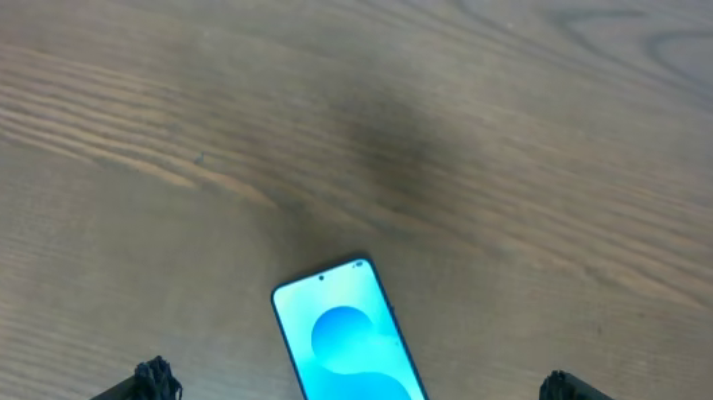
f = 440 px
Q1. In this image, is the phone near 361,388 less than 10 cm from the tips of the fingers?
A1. No.

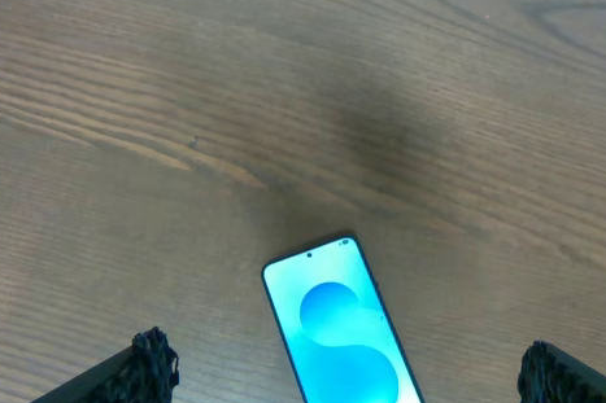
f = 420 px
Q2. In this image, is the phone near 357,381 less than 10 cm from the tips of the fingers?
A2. No.

